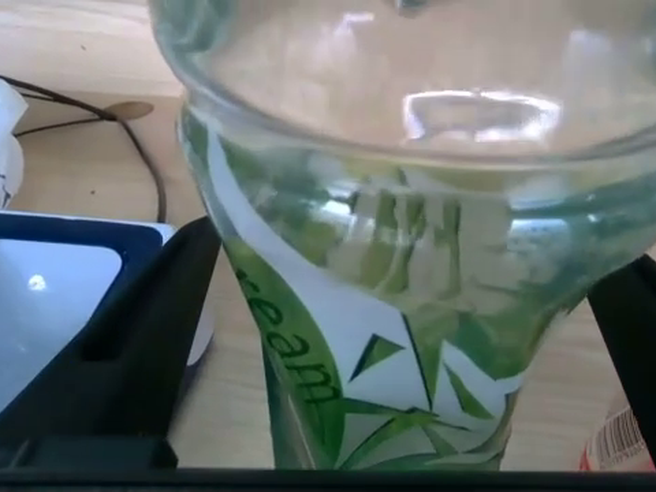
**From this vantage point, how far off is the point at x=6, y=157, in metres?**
It's about 0.292 metres away.

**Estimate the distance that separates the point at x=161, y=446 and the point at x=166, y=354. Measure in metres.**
That's roughly 0.029 metres.

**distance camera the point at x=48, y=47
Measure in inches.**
Depth: 18.0 inches.

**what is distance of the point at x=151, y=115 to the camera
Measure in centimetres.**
Estimated at 43.1 centimetres.

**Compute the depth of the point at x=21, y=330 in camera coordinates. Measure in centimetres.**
Roughly 15.5 centimetres from the viewpoint.

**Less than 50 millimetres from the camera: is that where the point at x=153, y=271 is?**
no

